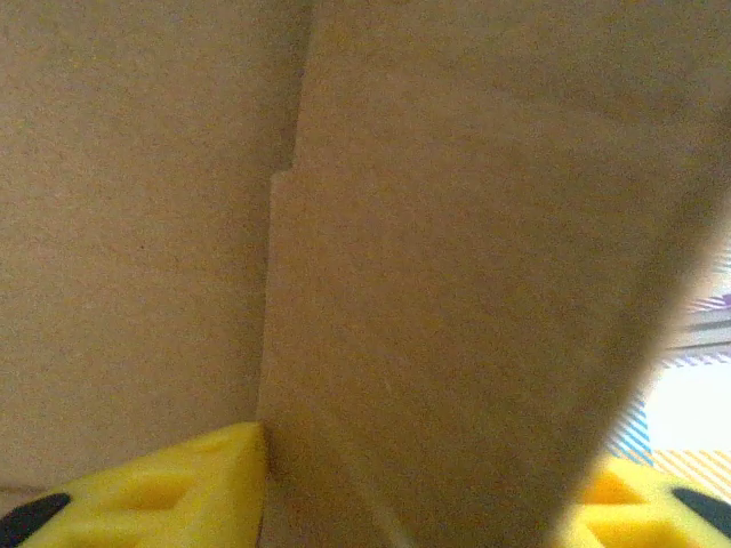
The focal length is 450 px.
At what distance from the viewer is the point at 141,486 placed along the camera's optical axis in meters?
0.071

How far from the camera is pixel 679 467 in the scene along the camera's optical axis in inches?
17.49

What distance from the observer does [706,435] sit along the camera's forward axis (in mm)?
444

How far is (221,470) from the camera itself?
0.071 meters

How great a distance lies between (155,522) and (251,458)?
2.7cm

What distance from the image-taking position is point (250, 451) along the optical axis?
0.083 metres

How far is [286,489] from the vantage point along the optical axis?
9.5 cm

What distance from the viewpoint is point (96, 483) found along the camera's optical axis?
6.7 centimetres

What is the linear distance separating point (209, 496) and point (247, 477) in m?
0.017

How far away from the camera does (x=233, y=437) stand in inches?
3.25

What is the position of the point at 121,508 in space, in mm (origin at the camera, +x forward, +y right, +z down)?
(65, -35, 34)

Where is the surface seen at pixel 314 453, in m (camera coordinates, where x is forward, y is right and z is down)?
(0.089, -0.009, 0.036)

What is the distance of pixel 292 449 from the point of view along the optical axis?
0.094 m

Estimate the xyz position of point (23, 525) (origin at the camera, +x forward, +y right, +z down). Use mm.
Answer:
(58, -44, 33)

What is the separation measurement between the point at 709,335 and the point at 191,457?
0.557m
